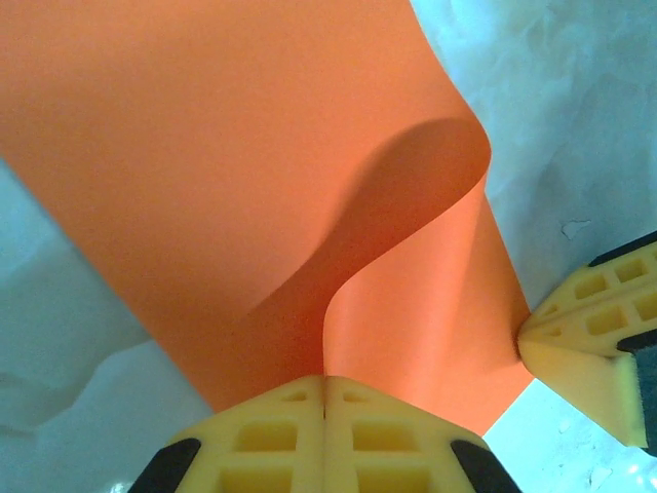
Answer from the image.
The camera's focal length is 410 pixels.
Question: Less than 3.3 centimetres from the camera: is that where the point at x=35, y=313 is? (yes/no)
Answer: no

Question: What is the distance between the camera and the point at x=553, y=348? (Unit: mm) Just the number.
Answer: 121

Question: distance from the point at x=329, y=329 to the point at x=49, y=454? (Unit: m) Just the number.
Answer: 0.065

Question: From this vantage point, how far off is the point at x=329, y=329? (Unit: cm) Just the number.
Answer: 10.4

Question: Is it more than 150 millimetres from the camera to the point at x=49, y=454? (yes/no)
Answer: no

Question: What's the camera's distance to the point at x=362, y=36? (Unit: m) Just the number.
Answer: 0.099

